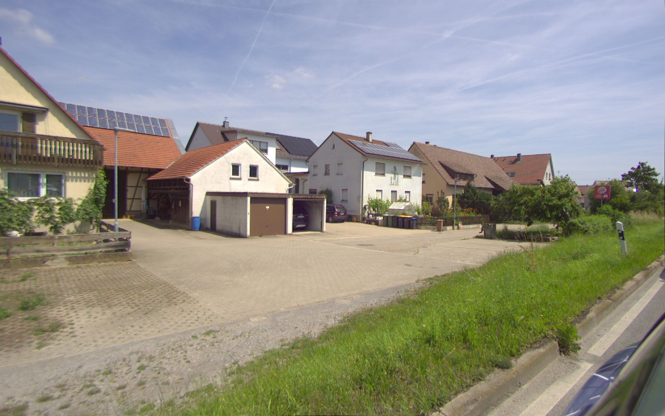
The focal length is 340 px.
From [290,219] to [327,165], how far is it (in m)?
17.9

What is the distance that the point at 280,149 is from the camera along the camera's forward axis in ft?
142

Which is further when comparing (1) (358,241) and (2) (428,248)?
(1) (358,241)

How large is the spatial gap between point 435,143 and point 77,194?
47645 millimetres

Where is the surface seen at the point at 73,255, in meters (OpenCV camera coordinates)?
(-7.66, 1.49, 10.36)

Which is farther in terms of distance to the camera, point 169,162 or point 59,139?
point 169,162

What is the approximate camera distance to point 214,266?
10.5 meters

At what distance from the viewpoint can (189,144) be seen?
141 ft

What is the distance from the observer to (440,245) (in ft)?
57.3

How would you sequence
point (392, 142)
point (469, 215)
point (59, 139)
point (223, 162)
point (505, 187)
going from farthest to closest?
point (505, 187), point (392, 142), point (469, 215), point (223, 162), point (59, 139)

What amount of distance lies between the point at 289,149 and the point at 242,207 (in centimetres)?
2514

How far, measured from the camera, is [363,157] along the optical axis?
113 ft

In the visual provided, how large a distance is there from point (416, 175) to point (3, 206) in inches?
1404

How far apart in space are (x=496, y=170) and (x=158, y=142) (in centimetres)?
5288

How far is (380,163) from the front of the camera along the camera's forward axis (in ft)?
120

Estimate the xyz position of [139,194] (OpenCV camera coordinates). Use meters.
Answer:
(-17.70, -0.85, 32.28)

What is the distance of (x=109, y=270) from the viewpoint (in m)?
9.64

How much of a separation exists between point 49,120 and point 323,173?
1005 inches

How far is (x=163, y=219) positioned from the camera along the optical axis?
3190cm

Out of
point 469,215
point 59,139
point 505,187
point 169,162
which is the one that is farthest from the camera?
point 505,187

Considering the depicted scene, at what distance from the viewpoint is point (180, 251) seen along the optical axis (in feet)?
45.2

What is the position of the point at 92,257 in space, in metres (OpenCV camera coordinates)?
(-7.29, 1.58, 10.67)
